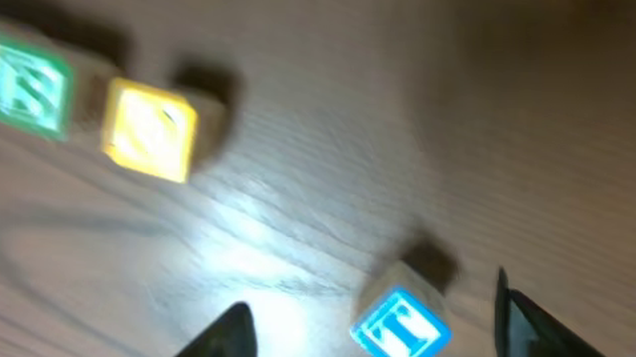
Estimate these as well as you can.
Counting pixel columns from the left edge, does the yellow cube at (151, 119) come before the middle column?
yes
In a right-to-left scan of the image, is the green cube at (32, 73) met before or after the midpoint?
after
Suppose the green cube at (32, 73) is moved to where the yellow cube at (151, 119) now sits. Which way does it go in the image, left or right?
right
